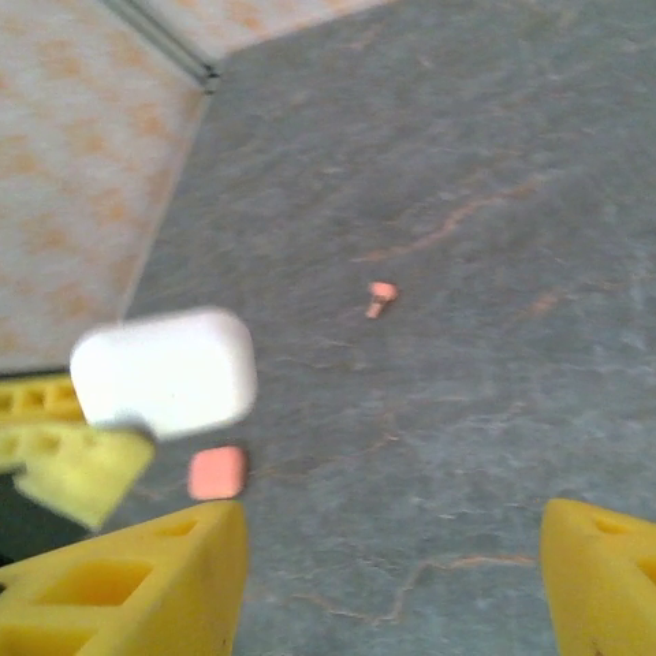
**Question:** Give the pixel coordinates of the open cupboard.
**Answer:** not visible

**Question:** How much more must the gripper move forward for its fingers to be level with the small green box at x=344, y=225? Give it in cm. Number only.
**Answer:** no small green box visible

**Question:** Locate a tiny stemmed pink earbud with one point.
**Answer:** x=381, y=295

